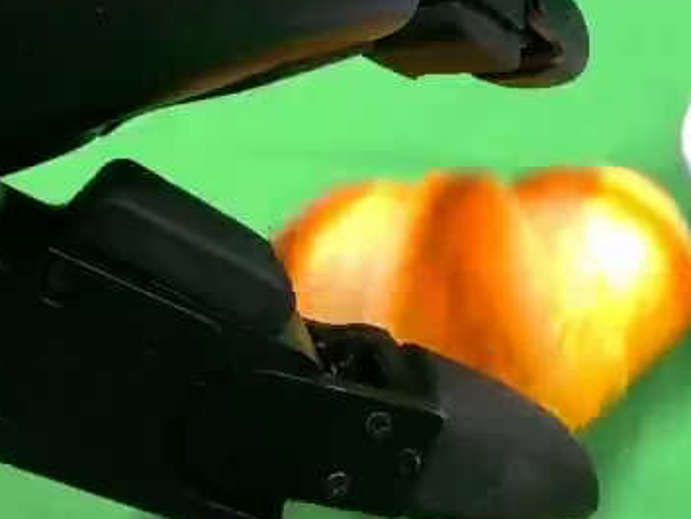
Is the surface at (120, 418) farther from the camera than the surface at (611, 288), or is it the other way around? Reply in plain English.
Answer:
Looks like the surface at (611, 288).
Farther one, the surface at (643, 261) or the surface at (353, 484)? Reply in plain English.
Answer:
Looks like the surface at (643, 261).
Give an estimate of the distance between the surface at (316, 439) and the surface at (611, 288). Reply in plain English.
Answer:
roughly 86 millimeters
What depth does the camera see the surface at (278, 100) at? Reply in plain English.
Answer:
Estimated at 360 millimeters.
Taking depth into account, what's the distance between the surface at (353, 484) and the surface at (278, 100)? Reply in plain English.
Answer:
~287 millimeters
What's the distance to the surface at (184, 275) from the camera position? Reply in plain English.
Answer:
85 millimeters from the camera.
